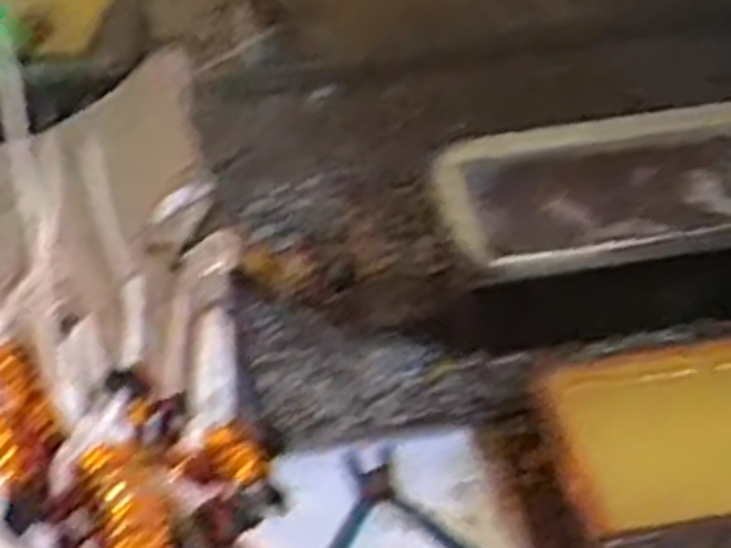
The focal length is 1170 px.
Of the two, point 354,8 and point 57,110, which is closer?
point 57,110

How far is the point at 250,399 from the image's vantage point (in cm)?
78.8

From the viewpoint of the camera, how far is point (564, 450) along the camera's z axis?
0.753 meters

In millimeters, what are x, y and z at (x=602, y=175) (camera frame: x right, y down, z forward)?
(171, -70, 866)

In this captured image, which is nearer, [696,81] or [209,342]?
[209,342]

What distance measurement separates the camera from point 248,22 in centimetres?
112.5

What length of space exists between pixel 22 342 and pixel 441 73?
75.5 cm

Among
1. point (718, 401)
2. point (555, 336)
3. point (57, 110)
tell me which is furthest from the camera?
point (57, 110)

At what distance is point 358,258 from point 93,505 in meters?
0.285

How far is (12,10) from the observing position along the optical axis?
99.3 centimetres

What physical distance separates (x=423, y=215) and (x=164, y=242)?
0.207 metres

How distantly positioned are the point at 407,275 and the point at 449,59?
554 millimetres

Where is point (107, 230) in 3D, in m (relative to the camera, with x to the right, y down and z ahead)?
(-0.201, -0.033, 0.913)

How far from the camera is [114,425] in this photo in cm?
66.9

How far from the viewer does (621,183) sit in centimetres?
85.6

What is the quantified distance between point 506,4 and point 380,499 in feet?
2.069

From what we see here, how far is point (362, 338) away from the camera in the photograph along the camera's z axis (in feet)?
2.743

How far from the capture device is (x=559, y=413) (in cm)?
76.0

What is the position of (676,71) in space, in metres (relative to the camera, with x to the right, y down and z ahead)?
(0.317, -0.205, 1.230)

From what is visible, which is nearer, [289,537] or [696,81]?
[289,537]

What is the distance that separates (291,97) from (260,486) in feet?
1.424

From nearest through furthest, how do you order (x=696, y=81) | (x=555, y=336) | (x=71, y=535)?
(x=71, y=535) → (x=555, y=336) → (x=696, y=81)

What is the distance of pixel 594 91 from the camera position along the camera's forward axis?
1.285 metres
